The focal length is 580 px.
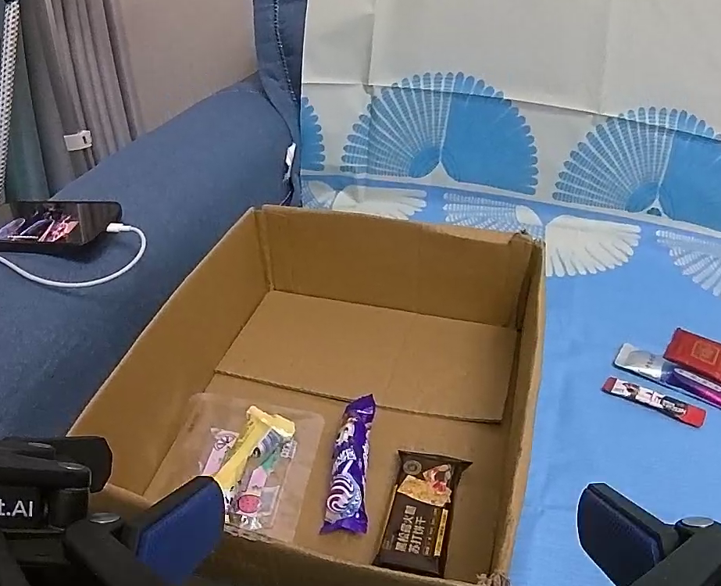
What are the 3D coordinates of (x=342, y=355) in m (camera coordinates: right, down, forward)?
(-0.017, 0.058, 0.546)

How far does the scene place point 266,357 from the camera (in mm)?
546

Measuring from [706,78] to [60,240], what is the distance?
2.516 feet

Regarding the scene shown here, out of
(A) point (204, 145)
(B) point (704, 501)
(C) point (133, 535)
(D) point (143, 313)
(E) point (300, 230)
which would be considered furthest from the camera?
(A) point (204, 145)

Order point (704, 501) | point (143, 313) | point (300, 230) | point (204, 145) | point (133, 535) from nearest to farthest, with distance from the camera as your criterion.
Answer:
point (133, 535), point (704, 501), point (143, 313), point (300, 230), point (204, 145)

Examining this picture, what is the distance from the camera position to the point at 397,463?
0.44 meters

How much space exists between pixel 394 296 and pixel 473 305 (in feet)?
0.26

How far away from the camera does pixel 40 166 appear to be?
93.0 centimetres

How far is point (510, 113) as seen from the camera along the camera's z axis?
74.0 cm

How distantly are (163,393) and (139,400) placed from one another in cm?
3.4

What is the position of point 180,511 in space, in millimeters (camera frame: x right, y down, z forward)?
(-37, 43, 109)

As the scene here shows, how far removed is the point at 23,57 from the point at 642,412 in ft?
3.33

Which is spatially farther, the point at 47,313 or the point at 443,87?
the point at 443,87

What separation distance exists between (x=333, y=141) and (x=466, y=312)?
37.1 centimetres

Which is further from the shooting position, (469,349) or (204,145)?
(204,145)

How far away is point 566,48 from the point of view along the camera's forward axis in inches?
26.82

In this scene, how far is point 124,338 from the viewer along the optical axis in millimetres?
499

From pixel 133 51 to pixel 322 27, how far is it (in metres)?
0.57

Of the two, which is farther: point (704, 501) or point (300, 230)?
point (300, 230)

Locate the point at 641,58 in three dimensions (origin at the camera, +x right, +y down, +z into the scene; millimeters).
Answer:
(355, -313, 652)

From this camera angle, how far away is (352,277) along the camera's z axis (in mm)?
592

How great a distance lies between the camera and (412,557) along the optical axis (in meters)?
0.35

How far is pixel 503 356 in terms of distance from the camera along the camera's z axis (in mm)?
531
